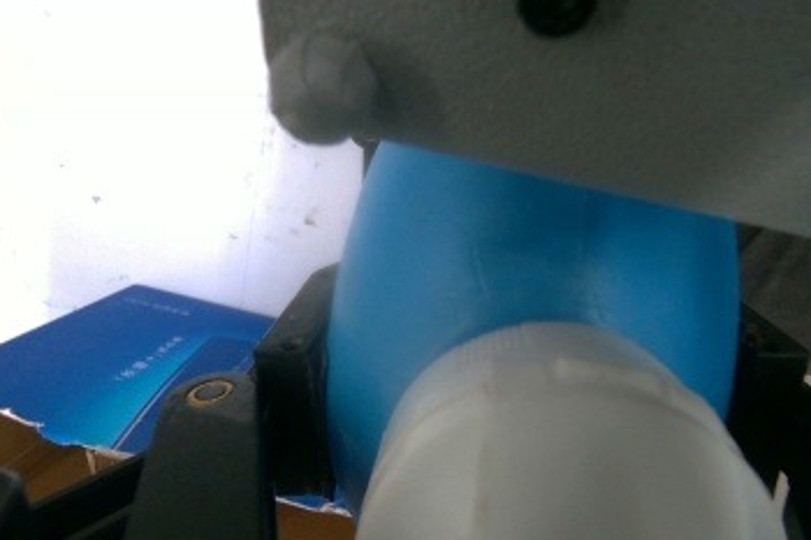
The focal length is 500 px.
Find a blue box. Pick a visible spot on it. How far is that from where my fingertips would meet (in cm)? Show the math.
Where the fingertips would meet: at (498, 291), depth ~ 11.2 cm
Blue box: at (110, 360), depth ~ 28.2 cm
Forward = object depth - fingertip depth = 28.2 - 11.2 = 17.0 cm
Right of the fingertips ~ -20.3 cm
Down from the fingertips ~ 4.9 cm
Total distance = sqrt(forward**2 + right**2 + down**2) = sqrt(17.0**2 + (-20.3)**2 + 4.9**2) = 26.9 cm
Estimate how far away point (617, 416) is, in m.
0.050
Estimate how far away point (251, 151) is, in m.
0.343
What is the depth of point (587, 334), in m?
0.062
